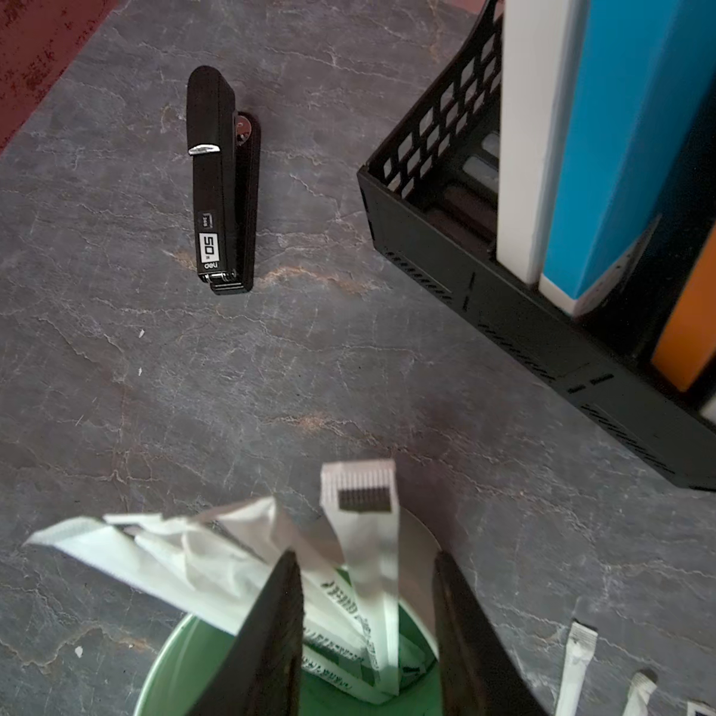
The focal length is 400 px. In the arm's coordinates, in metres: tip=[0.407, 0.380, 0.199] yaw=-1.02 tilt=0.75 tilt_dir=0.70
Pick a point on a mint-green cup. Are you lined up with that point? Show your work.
Mint-green cup: at (192, 654)
Spot straight below the gripper: (372, 580)
Gap right in the image ~ -0.070 m
Gap up in the image ~ -0.033 m
Image right, in the arm's axes = (cos(yaw), sin(yaw)) = (cos(-1.02), sin(-1.02)) = (0.523, -0.852)
Image up, in the arm's axes = (-sin(yaw), cos(yaw)) = (0.852, 0.523)
Move = gap right * image right + gap up * image up = -0.070 * (0.523, -0.852) + (-0.033) * (0.852, 0.523) = (-0.065, 0.042) m
Goal = tip + move = (0.407, 0.380) + (-0.065, 0.042) = (0.342, 0.422) m
Length of the move = sqrt((-0.065)**2 + 0.042**2) = 0.077 m
Lined up (within 0.02 m)? 0.077 >= 0.02, so no
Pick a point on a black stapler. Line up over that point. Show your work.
Black stapler: at (224, 138)
Spot straight below the gripper: (372, 580)
Gap right in the image ~ -0.127 m
Gap up in the image ~ 0.241 m
Image right, in the arm's axes = (cos(yaw), sin(yaw)) = (cos(-1.02), sin(-1.02)) = (0.523, -0.852)
Image up, in the arm's axes = (-sin(yaw), cos(yaw)) = (0.852, 0.523)
Move = gap right * image right + gap up * image up = -0.127 * (0.523, -0.852) + 0.241 * (0.852, 0.523) = (0.139, 0.234) m
Goal = tip + move = (0.407, 0.380) + (0.139, 0.234) = (0.546, 0.614) m
Length of the move = sqrt(0.139**2 + 0.234**2) = 0.272 m
Lined up already (within 0.02 m)? 0.272 >= 0.02, so no
